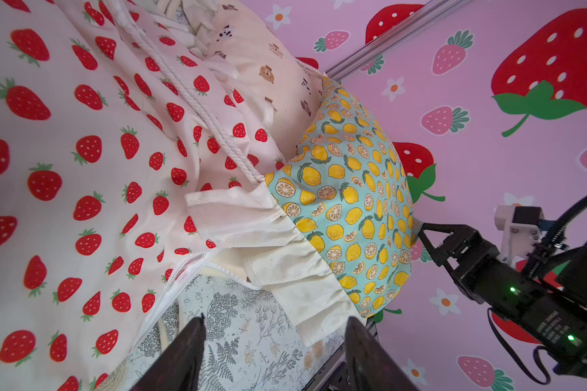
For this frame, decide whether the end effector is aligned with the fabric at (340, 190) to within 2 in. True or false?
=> False.
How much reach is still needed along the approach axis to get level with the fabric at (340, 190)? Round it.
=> Roughly 6 in ahead of the tips.
